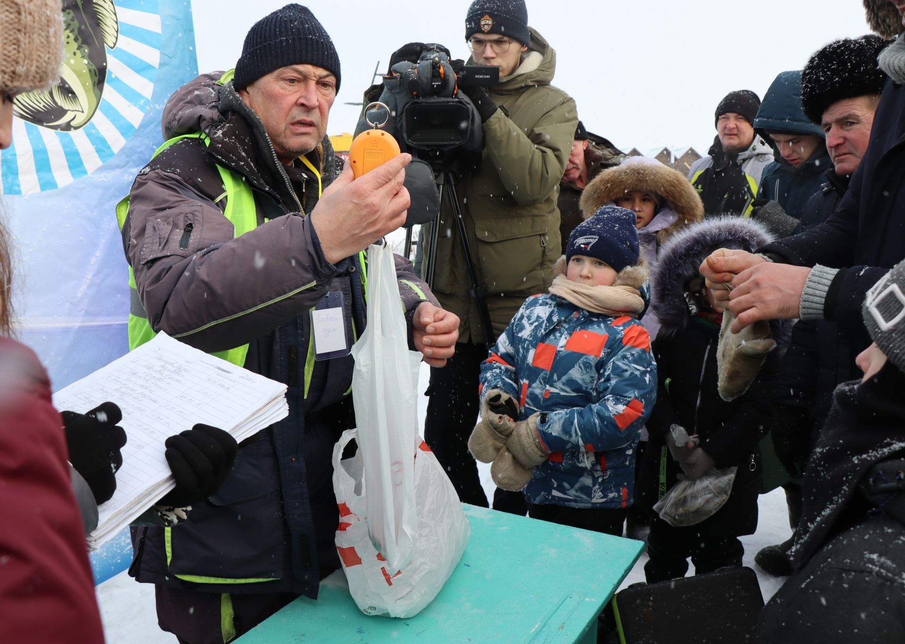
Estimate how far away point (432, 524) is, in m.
1.329
